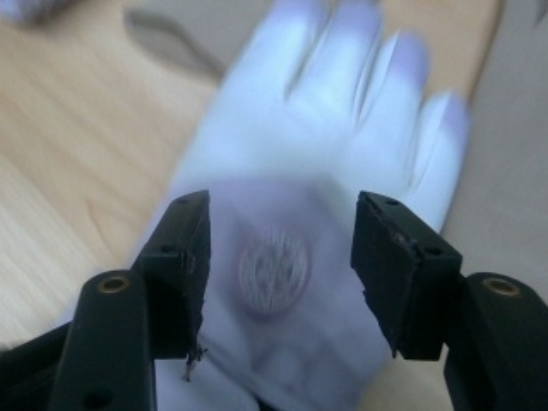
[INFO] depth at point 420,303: 7.3 cm
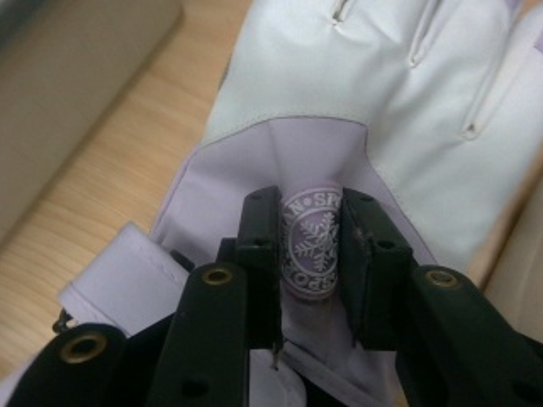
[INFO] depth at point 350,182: 11.4 cm
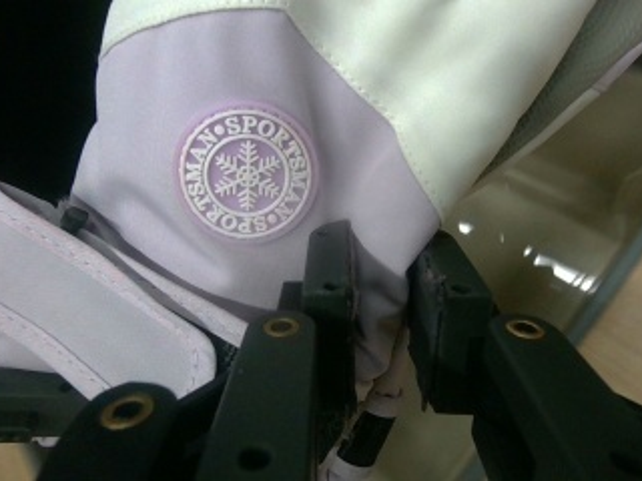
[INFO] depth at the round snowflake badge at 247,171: 8.8 cm
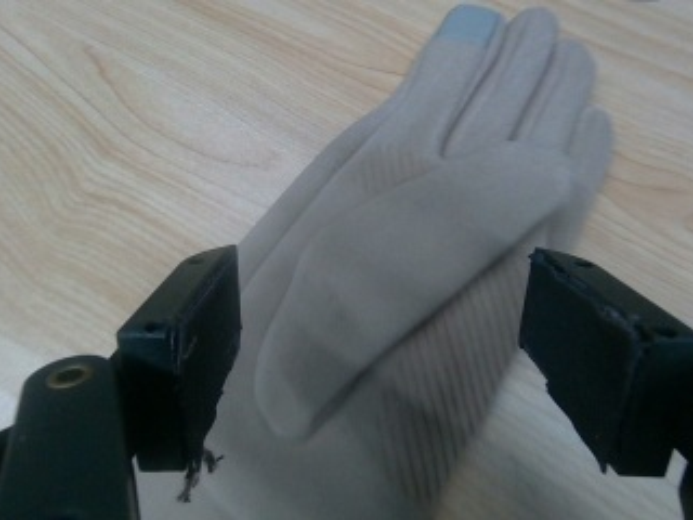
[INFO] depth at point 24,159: 16.5 cm
